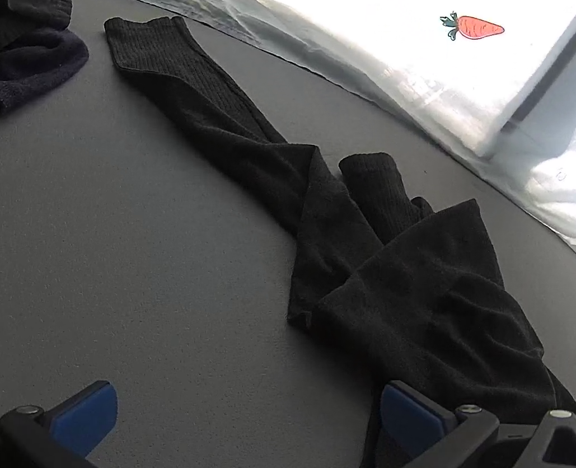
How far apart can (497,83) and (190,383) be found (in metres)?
0.458

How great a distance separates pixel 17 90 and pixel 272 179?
0.770 ft

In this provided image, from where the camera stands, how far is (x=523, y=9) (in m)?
0.364

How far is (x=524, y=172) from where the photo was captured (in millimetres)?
481

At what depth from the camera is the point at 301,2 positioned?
0.480 metres

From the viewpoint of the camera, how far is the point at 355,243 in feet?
1.000

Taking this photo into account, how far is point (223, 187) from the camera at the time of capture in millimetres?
321

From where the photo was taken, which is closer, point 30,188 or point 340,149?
point 30,188

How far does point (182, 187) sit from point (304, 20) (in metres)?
0.323

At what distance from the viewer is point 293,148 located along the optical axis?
33.5 centimetres

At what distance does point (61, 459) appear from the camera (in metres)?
0.065

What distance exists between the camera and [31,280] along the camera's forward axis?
22.2 centimetres

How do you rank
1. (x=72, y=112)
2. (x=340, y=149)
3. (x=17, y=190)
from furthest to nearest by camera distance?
(x=340, y=149) → (x=72, y=112) → (x=17, y=190)

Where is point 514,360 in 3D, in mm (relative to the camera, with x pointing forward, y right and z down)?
(253, 159, 82)

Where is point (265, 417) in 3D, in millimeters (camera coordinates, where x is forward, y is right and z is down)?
(223, -12, 104)

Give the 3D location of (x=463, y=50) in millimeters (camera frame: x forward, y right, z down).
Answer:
(432, 207, -220)

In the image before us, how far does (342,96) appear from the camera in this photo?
48.1cm

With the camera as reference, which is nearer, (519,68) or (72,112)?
(72,112)

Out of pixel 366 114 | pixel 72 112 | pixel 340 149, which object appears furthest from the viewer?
pixel 366 114

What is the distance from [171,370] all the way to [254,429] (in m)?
0.058

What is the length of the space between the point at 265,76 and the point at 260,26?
0.105 metres

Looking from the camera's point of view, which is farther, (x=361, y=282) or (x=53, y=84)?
(x=53, y=84)

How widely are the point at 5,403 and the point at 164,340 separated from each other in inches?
3.96
